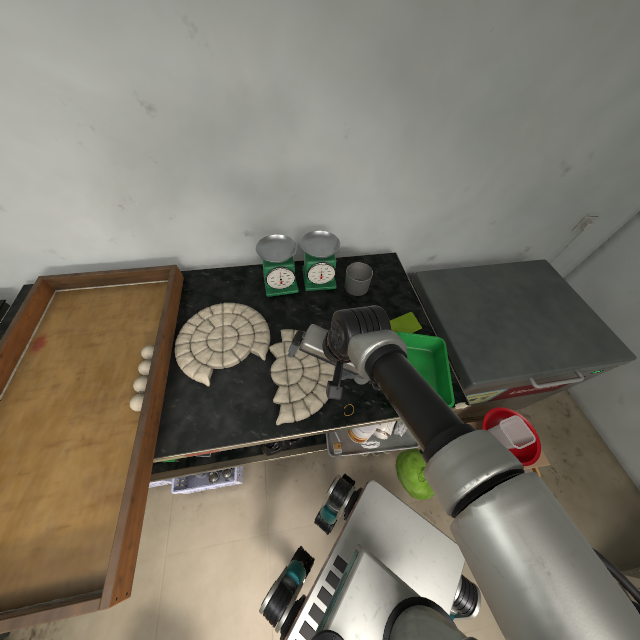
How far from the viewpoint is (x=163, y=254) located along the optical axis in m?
1.14

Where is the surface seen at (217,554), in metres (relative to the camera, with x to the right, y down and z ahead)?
(-0.509, 1.164, 1.312)

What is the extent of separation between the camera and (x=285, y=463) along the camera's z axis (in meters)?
1.55

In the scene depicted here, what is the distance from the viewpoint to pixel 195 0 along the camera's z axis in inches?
23.64

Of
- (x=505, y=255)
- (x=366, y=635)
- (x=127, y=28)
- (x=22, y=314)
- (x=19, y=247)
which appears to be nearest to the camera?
(x=366, y=635)

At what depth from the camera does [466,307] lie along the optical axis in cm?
124.8

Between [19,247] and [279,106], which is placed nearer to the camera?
[279,106]

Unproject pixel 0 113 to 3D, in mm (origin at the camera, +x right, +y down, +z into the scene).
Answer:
(-843, -545, 698)

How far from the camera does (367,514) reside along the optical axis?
881mm

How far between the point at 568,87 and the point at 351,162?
0.74 m

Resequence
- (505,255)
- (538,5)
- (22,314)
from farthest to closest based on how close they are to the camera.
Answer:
(505,255) → (22,314) → (538,5)

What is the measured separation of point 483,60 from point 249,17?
664 mm

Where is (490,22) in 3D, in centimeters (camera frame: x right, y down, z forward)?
(45.9, -80.0, 71.1)

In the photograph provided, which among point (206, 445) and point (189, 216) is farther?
point (189, 216)

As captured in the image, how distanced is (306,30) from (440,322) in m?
1.08

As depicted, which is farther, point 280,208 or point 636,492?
point 636,492

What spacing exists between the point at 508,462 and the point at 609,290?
6.930 feet

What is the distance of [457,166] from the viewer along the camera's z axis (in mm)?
1030

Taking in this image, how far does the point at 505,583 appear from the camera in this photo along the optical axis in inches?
6.54

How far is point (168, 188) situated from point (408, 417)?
1056 millimetres

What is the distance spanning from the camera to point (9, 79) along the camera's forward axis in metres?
0.65

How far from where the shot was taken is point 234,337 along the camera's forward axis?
0.95 meters

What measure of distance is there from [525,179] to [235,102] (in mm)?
1180
